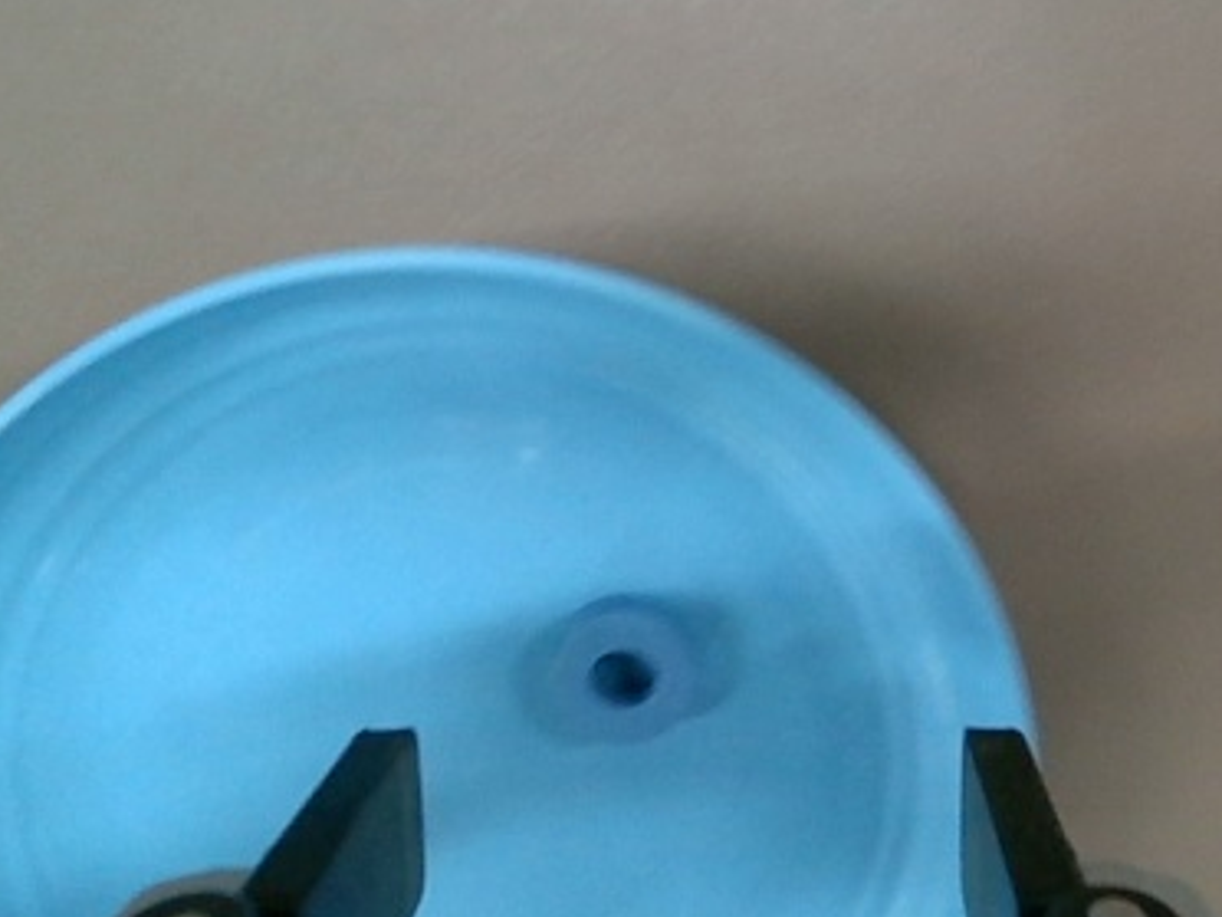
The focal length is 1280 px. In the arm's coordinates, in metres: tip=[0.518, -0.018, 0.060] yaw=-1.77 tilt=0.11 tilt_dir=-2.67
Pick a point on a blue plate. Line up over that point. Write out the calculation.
Blue plate: at (103, 583)
Where the gripper would land: (687, 595)
Offset right in the image ≈ -0.098 m
Offset up in the image ≈ 0.007 m
Image right, in the arm's axes = (cos(yaw), sin(yaw)) = (cos(-1.77), sin(-1.77)) = (-0.198, -0.980)
Image up, in the arm's axes = (-sin(yaw), cos(yaw)) = (0.980, -0.198)
Move = offset right × image right + offset up × image up = -0.098 × (-0.198, -0.980) + 0.007 × (0.980, -0.198) = (0.026, 0.095) m
Goal = tip + move = (0.518, -0.018) + (0.026, 0.095) = (0.544, 0.077) m
Length of the move = √(0.026² + 0.095²) = 0.098 m
Lined up to begin with (within 0.02 m)? 0.098 ≥ 0.02, so no
